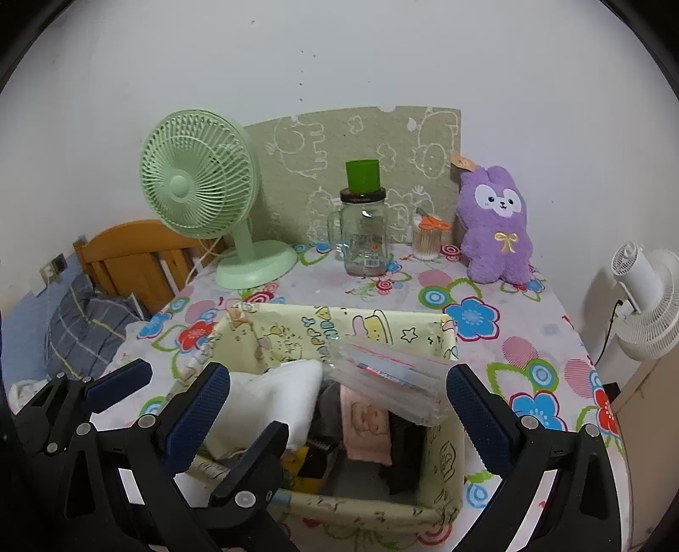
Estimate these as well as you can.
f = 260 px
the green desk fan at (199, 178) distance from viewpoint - 29.9 centimetres.
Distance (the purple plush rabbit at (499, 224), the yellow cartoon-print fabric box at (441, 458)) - 36.7 centimetres.
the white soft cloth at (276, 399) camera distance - 15.8 centimetres.
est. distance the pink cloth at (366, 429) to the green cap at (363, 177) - 32.7 centimetres.
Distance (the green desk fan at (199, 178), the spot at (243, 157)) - 6.9 centimetres.
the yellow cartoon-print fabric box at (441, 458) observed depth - 11.8 centimetres.
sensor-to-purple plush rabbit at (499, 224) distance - 35.2 centimetres.
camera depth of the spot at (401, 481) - 14.4 centimetres.
